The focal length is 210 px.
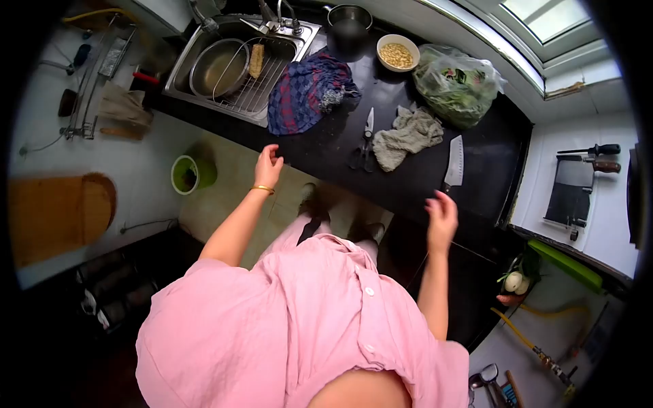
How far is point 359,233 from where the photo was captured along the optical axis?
51.01 inches

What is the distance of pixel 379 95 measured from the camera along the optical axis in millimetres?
1595

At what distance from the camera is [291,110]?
1.928 ft

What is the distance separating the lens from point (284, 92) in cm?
58.1

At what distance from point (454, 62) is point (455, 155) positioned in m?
0.306

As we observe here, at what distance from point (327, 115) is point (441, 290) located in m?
0.553

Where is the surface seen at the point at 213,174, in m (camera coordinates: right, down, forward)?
(-0.799, -0.153, 1.332)

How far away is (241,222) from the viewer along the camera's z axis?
386 mm

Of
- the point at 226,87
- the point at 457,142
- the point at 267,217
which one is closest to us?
the point at 457,142

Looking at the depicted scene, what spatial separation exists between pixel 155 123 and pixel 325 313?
3.671 ft

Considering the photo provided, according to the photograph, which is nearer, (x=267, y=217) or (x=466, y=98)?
(x=466, y=98)

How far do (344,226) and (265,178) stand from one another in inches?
35.28

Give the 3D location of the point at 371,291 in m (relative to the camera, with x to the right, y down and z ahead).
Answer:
(0.059, 0.123, 0.245)

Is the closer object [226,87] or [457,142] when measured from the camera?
[457,142]

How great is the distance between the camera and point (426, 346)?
197mm

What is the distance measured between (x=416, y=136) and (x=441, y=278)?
1.281ft

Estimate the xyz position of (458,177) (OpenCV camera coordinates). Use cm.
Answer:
(42.9, -6.2, 58.0)

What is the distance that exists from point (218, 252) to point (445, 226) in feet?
1.501

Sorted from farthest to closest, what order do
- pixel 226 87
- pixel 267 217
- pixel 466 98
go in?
1. pixel 267 217
2. pixel 226 87
3. pixel 466 98

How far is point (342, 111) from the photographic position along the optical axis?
23.04 inches

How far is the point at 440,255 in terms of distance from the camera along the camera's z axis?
0.385 meters

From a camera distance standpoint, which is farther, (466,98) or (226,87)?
(226,87)

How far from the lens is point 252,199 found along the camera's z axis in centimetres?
44.8
